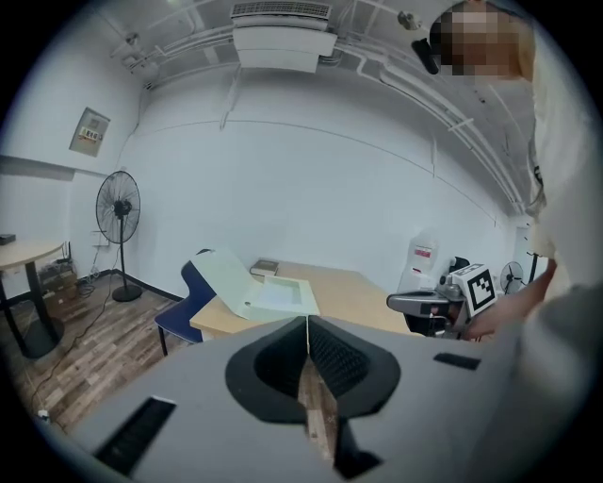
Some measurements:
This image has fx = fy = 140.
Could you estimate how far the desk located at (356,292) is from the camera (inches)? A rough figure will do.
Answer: Maybe 33 in.
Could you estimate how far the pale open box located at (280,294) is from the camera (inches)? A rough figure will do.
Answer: Maybe 26 in.
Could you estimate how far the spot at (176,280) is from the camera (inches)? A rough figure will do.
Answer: Maybe 51 in.
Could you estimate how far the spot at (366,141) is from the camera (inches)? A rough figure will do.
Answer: Maybe 50 in.
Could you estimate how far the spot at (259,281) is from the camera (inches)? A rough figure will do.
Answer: Maybe 31 in.
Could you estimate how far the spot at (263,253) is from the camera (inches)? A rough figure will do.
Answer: Maybe 53 in.
